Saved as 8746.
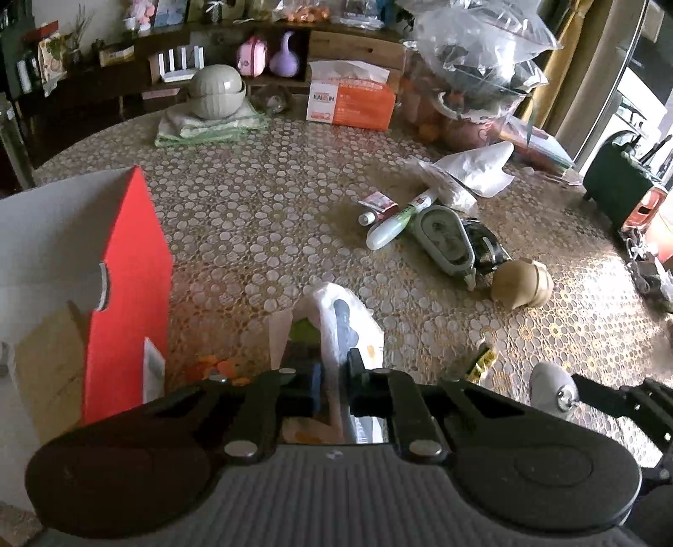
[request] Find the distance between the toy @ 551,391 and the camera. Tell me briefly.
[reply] The depth is 15.6cm.
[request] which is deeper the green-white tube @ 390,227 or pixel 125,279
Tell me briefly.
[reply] The green-white tube @ 390,227 is farther.
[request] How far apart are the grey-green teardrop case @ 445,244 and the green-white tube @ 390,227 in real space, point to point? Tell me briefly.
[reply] Straight line: 5.8cm.
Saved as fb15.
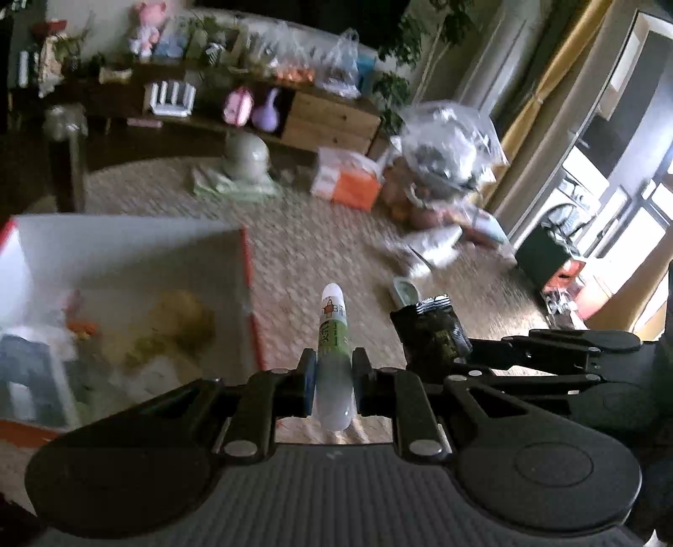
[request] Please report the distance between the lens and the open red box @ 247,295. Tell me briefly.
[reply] Somewhere near 26.4cm.
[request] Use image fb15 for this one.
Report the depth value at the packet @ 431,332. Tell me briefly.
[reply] It's about 18.5cm away.
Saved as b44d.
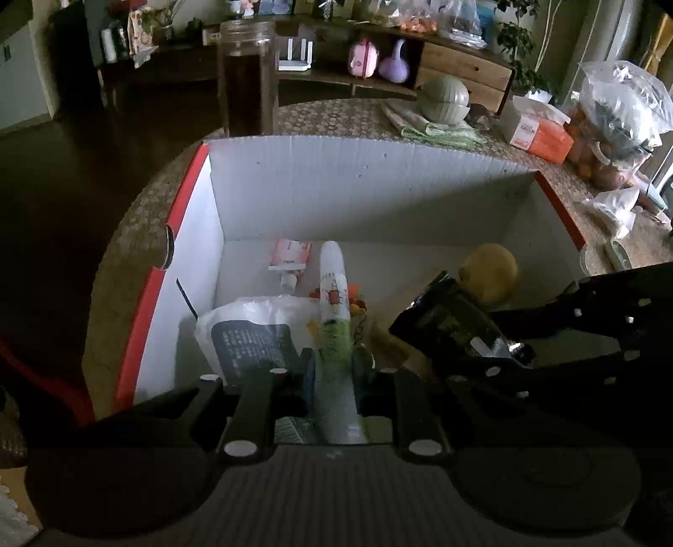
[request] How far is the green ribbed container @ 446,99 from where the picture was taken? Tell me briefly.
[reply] Approximately 41.9cm.
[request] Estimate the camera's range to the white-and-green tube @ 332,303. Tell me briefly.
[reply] Looks like 17.1cm.
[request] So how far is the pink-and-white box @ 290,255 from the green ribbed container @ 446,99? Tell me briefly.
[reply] My estimate is 36.9cm.
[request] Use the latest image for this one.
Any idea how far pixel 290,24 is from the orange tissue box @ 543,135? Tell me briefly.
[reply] Around 153.7cm.
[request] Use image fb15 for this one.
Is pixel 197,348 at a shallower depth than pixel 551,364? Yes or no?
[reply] no
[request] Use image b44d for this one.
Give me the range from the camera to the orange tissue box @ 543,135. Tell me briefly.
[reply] Looks like 44.4cm.
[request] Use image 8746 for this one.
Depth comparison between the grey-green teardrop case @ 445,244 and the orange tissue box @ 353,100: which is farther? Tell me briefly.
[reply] The orange tissue box, it's more distant.
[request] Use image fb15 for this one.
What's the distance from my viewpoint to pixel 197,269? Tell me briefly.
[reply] 33.4cm or so.
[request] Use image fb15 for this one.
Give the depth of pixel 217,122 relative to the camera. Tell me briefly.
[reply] About 155.6cm from the camera.
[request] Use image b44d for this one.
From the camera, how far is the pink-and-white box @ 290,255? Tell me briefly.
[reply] 27.8cm from the camera.
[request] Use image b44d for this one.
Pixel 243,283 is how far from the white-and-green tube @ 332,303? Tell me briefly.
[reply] Close to 11.5cm.
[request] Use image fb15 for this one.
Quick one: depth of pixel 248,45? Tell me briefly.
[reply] The camera is 139.6cm from pixel 248,45.
